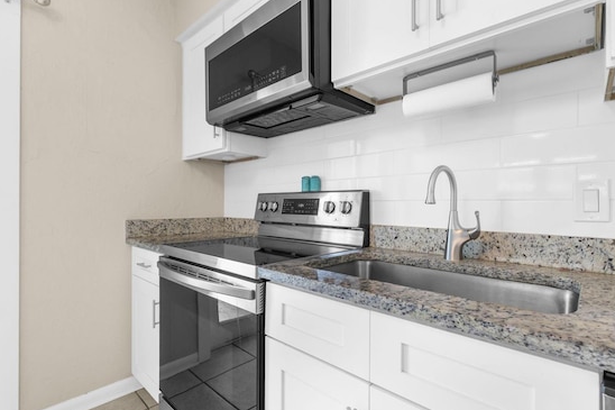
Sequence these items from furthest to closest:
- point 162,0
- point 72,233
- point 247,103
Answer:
point 162,0 > point 72,233 > point 247,103

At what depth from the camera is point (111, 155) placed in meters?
1.97

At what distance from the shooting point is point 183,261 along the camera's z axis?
150 cm

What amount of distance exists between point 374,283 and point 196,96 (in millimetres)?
1755

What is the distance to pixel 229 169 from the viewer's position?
8.00ft

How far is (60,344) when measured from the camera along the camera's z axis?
5.91 ft

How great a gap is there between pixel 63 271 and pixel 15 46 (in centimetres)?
117

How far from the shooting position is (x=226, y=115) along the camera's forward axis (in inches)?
66.2

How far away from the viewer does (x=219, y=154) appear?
204 cm

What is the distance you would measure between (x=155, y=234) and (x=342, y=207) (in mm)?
1294

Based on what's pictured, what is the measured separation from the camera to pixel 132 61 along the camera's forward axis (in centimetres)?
205

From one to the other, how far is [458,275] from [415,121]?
0.66 metres

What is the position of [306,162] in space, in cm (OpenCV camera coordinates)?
(0, -24, 184)

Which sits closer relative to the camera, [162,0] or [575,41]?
[575,41]

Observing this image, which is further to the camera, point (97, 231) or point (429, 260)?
point (97, 231)

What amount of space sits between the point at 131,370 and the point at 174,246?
1.02 m

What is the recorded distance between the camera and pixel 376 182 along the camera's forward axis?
151 cm

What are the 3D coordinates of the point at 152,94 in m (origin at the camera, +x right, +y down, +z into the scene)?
(-1.01, -0.72, 2.13)

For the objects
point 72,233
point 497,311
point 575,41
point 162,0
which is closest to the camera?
point 497,311

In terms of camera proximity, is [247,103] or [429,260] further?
[247,103]

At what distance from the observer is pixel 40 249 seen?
175 cm

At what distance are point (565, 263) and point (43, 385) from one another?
95.7 inches

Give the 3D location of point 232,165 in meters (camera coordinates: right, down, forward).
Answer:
(-0.55, -0.29, 2.40)
